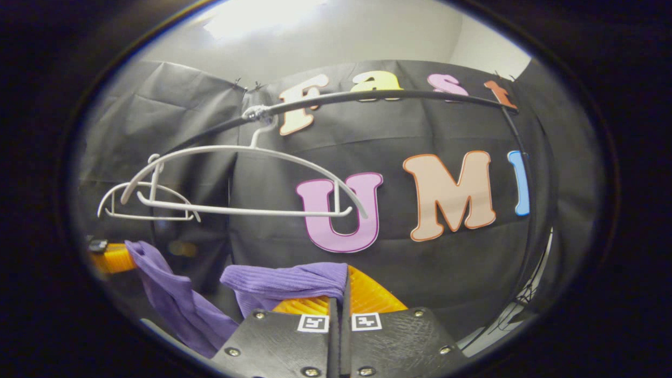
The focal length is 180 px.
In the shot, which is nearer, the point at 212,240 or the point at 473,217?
the point at 473,217

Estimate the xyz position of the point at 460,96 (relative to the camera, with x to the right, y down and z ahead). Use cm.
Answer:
(21.9, -19.0, 20.2)

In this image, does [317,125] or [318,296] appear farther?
[317,125]

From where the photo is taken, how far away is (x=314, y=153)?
0.625 metres

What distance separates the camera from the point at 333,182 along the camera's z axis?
580 mm

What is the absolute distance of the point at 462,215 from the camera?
0.452 metres

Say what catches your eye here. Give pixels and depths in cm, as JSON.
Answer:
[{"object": "black rail", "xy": [370, 96], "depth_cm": 22.8}, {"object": "purple garment", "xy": [285, 277], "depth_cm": 9.9}]

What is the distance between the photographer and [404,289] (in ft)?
1.518

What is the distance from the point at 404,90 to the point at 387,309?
1.003 feet

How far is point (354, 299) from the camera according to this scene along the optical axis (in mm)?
82

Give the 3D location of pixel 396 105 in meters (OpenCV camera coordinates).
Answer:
(0.242, -0.388, 0.590)

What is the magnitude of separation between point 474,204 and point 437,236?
0.183 metres

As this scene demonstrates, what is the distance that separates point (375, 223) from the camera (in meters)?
0.527

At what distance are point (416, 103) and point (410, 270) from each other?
0.718 metres

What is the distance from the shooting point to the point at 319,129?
642 millimetres

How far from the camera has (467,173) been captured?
1.505ft

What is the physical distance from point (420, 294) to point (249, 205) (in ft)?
2.471

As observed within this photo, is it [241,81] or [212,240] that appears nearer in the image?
[212,240]
